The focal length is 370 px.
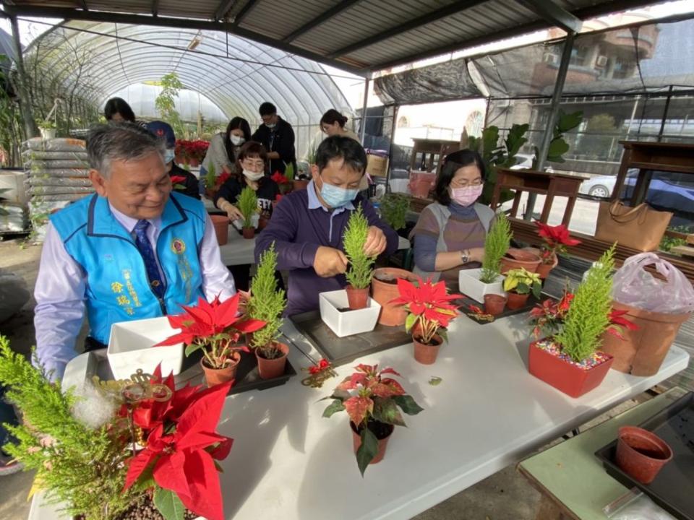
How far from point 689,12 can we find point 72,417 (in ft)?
18.7

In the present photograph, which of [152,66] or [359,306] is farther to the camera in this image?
[152,66]

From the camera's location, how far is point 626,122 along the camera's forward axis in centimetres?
504

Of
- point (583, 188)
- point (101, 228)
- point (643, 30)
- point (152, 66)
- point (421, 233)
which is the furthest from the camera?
point (152, 66)

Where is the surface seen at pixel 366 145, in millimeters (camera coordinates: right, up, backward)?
(592, 3410, -11094)

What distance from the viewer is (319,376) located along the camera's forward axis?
113 cm

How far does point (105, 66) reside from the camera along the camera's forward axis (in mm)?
14586

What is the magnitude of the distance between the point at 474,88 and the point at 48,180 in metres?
6.88

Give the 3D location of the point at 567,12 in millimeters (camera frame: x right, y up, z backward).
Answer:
(2630, 2958, -4453)

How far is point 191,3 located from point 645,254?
8.84m

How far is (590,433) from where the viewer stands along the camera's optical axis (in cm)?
100

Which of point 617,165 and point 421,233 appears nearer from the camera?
point 421,233

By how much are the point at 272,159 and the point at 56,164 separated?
9.68ft

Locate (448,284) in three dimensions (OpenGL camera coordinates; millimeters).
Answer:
(557, -137, -2043)

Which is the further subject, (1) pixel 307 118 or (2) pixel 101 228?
(1) pixel 307 118

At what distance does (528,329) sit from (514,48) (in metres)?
5.49

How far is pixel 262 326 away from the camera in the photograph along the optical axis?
1024 mm

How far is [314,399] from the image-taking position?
1046 millimetres

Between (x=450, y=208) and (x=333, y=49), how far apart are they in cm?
772

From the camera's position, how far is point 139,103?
2248 cm

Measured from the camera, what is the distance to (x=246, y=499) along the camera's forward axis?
75cm

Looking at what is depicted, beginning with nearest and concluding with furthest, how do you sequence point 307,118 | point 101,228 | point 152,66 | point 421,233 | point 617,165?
point 101,228 → point 421,233 → point 617,165 → point 307,118 → point 152,66

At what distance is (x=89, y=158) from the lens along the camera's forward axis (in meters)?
1.27
